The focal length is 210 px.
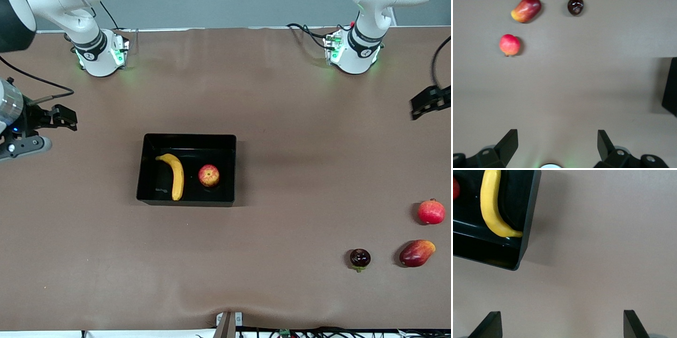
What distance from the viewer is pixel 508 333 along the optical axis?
693mm

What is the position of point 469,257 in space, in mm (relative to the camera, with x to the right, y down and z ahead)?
(-217, 8, 486)

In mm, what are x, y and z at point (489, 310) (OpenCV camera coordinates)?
(-234, 175, 667)

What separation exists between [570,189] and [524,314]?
402 mm

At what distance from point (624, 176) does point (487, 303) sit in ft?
1.755

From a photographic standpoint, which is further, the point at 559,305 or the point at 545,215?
the point at 559,305

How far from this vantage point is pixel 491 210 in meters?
0.502

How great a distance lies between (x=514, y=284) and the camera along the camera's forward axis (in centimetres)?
62.0

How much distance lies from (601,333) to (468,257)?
1.452ft

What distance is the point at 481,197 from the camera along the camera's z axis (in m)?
0.491

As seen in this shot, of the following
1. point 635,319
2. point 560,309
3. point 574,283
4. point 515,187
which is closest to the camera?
point 635,319

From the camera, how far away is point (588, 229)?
53.3 centimetres

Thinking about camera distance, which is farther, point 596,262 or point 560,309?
point 560,309

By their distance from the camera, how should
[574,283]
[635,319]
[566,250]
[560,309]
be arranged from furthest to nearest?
[560,309] > [574,283] > [566,250] > [635,319]

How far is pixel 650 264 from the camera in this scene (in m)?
0.551

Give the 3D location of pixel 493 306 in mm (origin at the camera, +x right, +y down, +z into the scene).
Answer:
(-216, 160, 658)

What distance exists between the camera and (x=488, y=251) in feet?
1.752

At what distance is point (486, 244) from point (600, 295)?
0.346m

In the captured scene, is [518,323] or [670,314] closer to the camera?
[670,314]

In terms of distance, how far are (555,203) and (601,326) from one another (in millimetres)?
395

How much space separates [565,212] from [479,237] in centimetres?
25.0

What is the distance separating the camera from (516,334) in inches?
27.24

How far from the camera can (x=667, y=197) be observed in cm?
48.0
